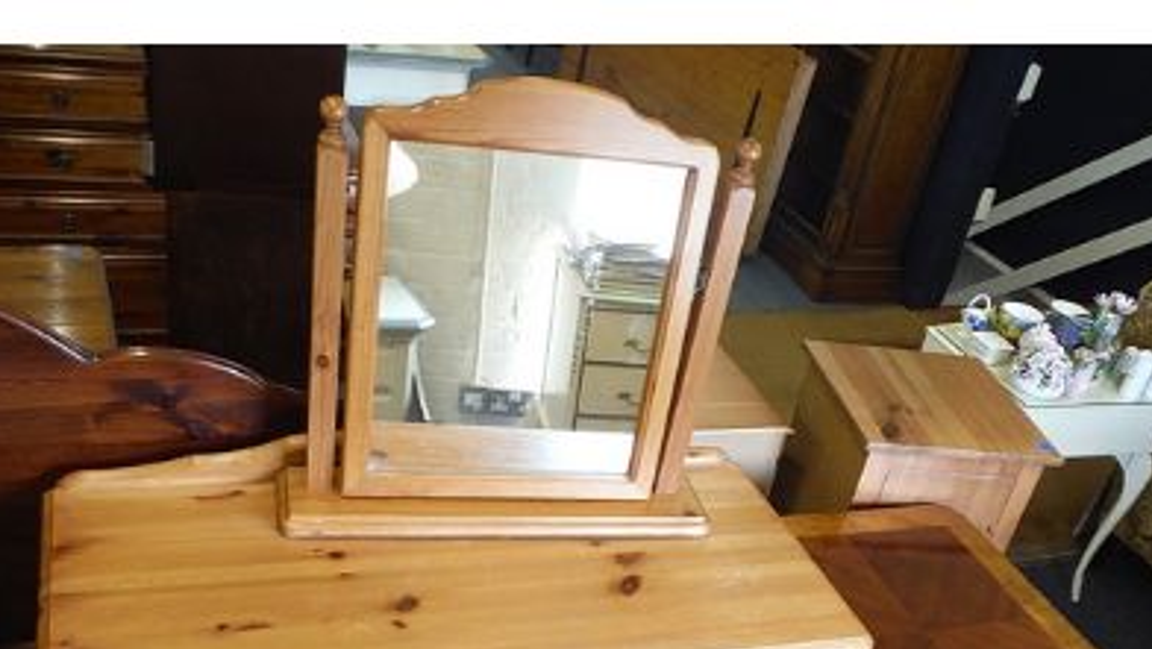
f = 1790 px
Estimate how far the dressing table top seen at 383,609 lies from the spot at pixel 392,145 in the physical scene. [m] It's about 0.54 m.
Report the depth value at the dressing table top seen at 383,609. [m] That's 2.14 m.
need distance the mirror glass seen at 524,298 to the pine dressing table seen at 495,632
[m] They're about 0.40 m apart.
